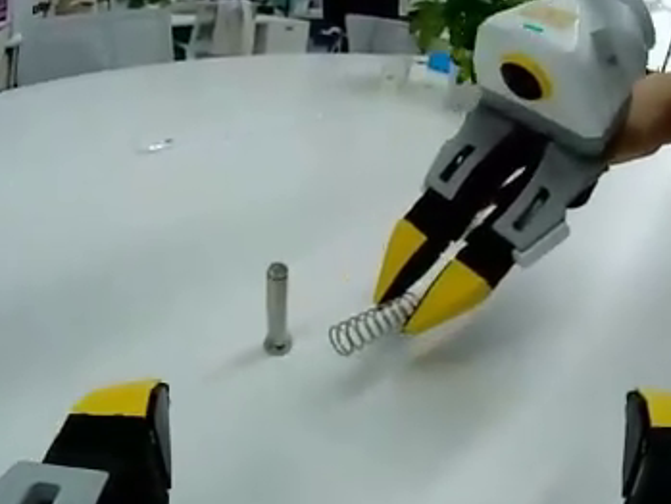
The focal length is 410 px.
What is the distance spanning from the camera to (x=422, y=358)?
0.238 m

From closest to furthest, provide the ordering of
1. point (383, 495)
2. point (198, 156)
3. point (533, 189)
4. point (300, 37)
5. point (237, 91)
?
point (383, 495) < point (533, 189) < point (198, 156) < point (237, 91) < point (300, 37)

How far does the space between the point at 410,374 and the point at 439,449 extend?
0.052m

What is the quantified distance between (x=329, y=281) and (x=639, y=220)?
428 millimetres

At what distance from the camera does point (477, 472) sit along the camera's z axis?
173mm

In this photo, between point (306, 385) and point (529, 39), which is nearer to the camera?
point (529, 39)

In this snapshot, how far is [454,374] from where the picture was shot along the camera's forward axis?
22.8 centimetres

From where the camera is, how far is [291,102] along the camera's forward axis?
690 mm

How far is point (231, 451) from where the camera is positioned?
0.584 feet

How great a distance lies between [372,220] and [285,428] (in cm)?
22.3

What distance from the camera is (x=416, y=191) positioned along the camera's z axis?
17.08 inches

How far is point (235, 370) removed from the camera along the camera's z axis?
0.723 feet

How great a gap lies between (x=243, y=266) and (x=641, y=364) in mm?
303

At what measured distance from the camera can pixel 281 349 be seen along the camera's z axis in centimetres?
23.7

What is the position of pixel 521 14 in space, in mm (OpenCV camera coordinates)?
(80, -105, 143)

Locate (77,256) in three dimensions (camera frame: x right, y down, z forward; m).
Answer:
(-0.209, 0.010, 0.280)

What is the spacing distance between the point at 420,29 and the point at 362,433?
2.883 feet

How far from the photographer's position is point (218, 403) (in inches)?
7.90

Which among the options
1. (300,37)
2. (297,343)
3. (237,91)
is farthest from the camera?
(300,37)

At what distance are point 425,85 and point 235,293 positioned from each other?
2.949ft

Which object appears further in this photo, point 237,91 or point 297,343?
point 237,91

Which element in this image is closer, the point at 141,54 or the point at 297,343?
the point at 297,343

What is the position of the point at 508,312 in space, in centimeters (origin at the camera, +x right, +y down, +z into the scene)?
(12.4, 4.7, 27.6)
